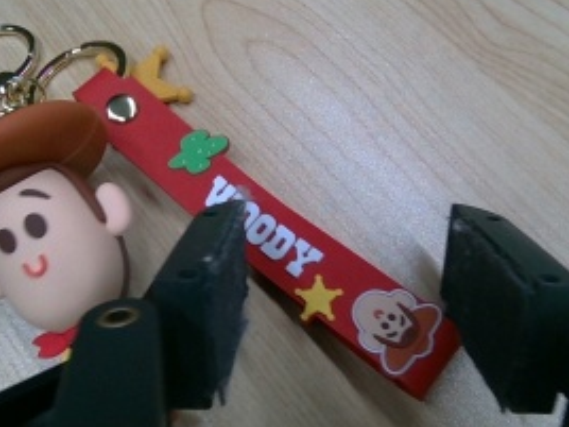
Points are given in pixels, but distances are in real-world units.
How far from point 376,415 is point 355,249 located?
0.04 meters

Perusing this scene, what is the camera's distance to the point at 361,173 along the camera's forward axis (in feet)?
0.39

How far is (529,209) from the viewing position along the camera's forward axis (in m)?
0.11

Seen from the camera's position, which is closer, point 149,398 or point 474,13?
point 149,398

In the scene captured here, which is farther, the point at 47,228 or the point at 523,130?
the point at 523,130

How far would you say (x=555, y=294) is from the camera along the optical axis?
0.211 ft

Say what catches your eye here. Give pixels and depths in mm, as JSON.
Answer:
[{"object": "red rubber cowboy-figure keychain strap", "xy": [283, 249], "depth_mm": 103}, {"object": "single cowboy-head charm", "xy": [43, 228], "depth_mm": 91}]

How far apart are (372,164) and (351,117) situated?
15 millimetres

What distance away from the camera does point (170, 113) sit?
0.12 m

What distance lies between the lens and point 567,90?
4.99 inches

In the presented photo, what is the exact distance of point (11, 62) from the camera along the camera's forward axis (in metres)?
0.14

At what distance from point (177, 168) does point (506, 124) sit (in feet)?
0.29

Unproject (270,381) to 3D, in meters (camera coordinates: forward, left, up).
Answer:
(0.101, 0.003, -0.037)

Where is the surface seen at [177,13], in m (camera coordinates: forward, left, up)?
(0.143, 0.032, 0.061)

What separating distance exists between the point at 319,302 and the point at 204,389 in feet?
0.11

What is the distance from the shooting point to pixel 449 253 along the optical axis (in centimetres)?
9.3

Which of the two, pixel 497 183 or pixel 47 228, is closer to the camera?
pixel 47 228

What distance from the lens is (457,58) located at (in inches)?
5.21
